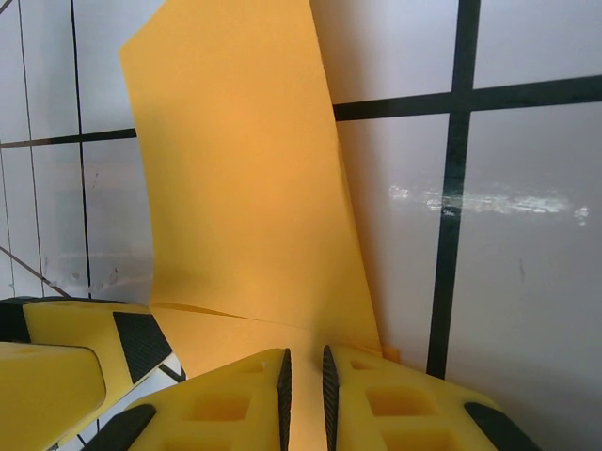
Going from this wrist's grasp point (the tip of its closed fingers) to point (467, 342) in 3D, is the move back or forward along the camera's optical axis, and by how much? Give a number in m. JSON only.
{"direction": "back", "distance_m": 0.020}

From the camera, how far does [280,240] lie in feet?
0.319

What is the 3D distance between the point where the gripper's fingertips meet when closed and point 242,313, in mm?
29

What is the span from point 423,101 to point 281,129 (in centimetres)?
3.4

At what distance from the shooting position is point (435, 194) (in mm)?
74

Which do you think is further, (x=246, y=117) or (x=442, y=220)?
(x=246, y=117)

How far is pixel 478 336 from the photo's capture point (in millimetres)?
71

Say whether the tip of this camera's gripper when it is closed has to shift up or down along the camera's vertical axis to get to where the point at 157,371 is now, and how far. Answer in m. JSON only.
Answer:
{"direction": "down", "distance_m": 0.029}

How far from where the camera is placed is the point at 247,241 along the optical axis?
0.346 ft

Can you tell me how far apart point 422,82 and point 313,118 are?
2.5cm

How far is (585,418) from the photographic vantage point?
2.41 inches

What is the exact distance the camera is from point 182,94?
11.5 cm

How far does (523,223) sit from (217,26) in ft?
0.295

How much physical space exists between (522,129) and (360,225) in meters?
0.037

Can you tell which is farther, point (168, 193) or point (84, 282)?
point (84, 282)

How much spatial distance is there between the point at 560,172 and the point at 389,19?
0.045 m

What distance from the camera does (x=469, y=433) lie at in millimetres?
54

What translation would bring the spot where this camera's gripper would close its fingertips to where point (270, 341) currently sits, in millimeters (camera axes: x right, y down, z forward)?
(-11, -2, 13)

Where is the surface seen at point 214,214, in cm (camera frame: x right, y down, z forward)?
(-2.6, -0.5, 11.3)

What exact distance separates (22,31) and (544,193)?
1.062ft

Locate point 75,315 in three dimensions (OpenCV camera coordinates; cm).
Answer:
(-8.9, 3.4, 14.5)

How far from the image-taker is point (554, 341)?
6.3 centimetres

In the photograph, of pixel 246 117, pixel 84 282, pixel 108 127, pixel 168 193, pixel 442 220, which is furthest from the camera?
pixel 84 282

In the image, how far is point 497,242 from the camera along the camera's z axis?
0.067 metres

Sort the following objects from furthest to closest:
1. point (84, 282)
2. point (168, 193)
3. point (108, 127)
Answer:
point (84, 282) > point (108, 127) > point (168, 193)

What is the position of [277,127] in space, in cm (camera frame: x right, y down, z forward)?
(-0.6, -2.6, 9.3)

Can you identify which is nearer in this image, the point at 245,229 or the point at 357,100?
the point at 357,100
